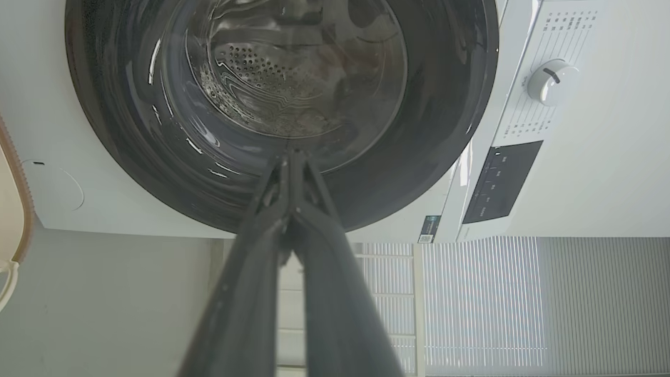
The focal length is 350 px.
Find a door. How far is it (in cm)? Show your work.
Pixel: (129, 108)
Endpoints: (68, 62), (496, 62)
Size in the image = 496 − 68 = 428 px
True size ≈ 49.5 cm
Distance = focal length × true size ÷ size in the image = 350 × 49.5 ÷ 428 = 40.5 cm
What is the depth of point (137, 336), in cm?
103.2
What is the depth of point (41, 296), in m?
0.667
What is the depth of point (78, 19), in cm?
38.2
